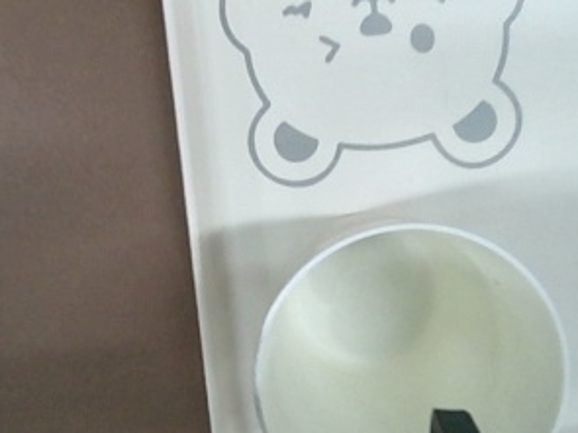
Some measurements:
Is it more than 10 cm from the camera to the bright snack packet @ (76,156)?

I can't tell, because I don't see any bright snack packet.

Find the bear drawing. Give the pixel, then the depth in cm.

(379,34), 25.7 cm

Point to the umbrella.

This photo doesn't show any umbrella.

